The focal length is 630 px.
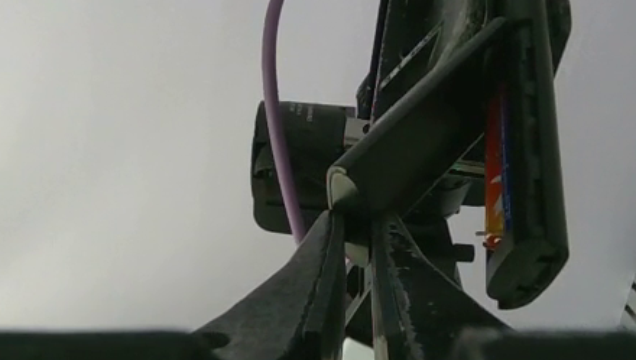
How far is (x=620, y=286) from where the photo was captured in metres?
0.739

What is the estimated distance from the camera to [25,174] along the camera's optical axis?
29.01 inches

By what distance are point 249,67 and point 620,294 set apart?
51.8 cm

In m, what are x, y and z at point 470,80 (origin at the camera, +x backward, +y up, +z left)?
(-0.156, 0.025, -0.039)

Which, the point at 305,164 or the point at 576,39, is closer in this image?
the point at 305,164

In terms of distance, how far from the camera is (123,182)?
733mm

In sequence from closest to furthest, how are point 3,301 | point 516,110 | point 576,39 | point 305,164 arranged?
point 516,110, point 305,164, point 576,39, point 3,301

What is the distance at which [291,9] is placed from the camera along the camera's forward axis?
0.656m

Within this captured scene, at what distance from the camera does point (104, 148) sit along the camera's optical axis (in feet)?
2.366

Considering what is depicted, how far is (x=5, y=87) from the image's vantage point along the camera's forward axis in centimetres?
70.4

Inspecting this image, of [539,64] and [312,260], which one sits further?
[539,64]

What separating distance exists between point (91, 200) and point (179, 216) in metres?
0.103

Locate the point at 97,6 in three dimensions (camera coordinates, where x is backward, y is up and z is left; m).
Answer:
(-0.668, 0.184, 0.232)

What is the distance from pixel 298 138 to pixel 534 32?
0.659 ft

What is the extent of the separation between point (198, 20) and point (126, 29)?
78mm

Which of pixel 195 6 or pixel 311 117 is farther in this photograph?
pixel 195 6

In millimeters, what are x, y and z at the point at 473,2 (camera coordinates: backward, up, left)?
(-166, 49, -42)

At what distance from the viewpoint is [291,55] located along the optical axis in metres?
0.672

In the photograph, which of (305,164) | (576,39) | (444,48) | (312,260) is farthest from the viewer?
(576,39)

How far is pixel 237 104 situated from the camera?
0.694m

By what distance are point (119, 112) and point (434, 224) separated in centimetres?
46.9

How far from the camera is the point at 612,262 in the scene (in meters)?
0.729

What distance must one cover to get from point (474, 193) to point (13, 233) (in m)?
0.613
